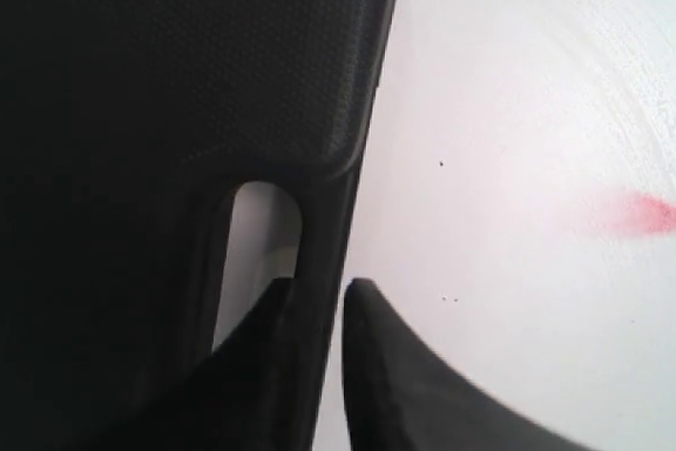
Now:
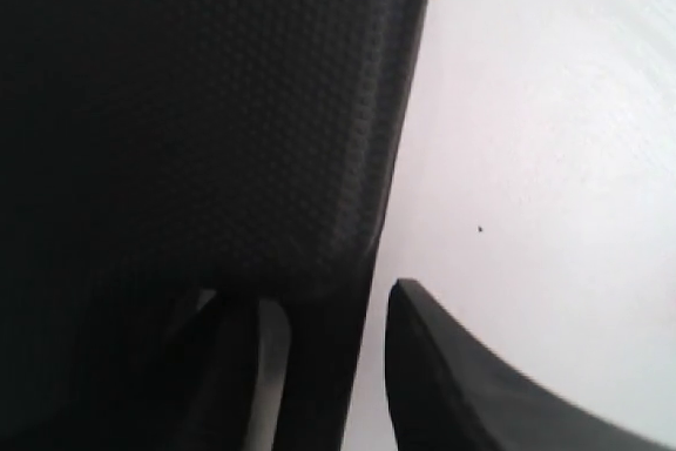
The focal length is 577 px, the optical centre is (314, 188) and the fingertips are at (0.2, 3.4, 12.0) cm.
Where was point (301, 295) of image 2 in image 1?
[309, 180]
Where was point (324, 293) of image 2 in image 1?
[326, 180]
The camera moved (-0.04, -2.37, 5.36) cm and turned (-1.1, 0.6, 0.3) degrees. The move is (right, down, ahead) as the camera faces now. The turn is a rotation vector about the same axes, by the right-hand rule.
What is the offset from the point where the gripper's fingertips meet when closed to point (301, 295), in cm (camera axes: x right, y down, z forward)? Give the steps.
Same point in image 1: (309, 180)
Lens distortion: small
With the camera's turn undone = (309, 180) rotated by (1.1, -0.6, -0.3) degrees = (303, 169)
Parallax in y = 169 − 295 = -126 px
Pixels from centre = 169 − 188 = -19 px
Depth = (focal length × move down − pixels from centre × move ahead) ÷ parallax = (577 × (-2.37) − (-19) × 5.36) ÷ (-126) = (-1367.49 − (-101.84)) ÷ (-126) = -1265.65 ÷ (-126) = 10.0 cm
Right of the camera = (x − centre x) × depth ÷ focal length = (301 − 314) × 10.0 ÷ 577 = -0.2 cm
Down from the camera = (y − centre y) × depth ÷ focal length = (295 − 188) × 10.0 ÷ 577 = 1.9 cm
Offset = (right, down, depth) − fingertips = (-0.2, 1.9, 10.0) − (0.2, 3.4, 12.0) = (-0.4, -1.5, -2.0) cm
Is that point where the fingertips would close? no
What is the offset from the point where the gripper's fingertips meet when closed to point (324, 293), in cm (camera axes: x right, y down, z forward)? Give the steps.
Same point in image 1: (326, 180)
Lens distortion: small
With the camera's turn undone = (326, 180) rotated by (1.1, -0.6, -0.3) degrees = (320, 169)
Parallax in y = 169 − 293 = -124 px
Pixels from centre = 169 − 188 = -19 px
Depth = (focal length × move down − pixels from centre × move ahead) ÷ parallax = (577 × (-2.37) − (-19) × 5.36) ÷ (-124) = (-1367.49 − (-101.84)) ÷ (-124) = -1265.65 ÷ (-124) = 10.2 cm
Right of the camera = (x − centre x) × depth ÷ focal length = (324 − 314) × 10.2 ÷ 577 = 0.2 cm
Down from the camera = (y − centre y) × depth ÷ focal length = (293 − 188) × 10.2 ÷ 577 = 1.9 cm
Offset = (right, down, depth) − fingertips = (0.2, 1.9, 10.2) − (0.2, 3.4, 12.0) = (0.0, -1.5, -1.8) cm
Is that point where the fingertips would close? no
